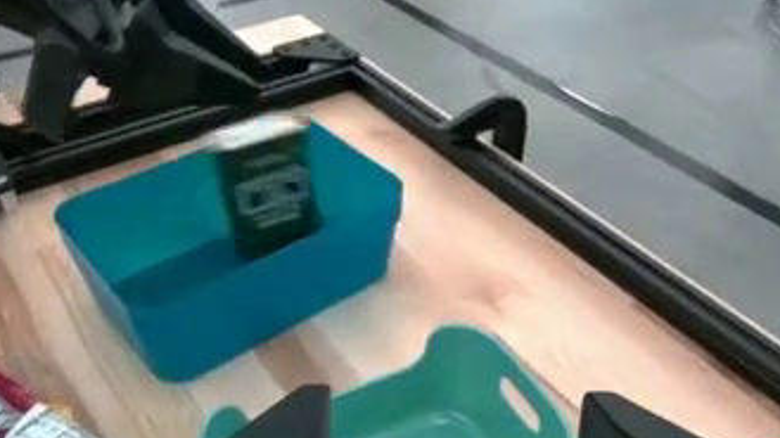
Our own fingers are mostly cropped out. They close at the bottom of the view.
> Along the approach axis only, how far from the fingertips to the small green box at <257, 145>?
38.3 centimetres
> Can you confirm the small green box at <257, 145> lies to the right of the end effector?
no
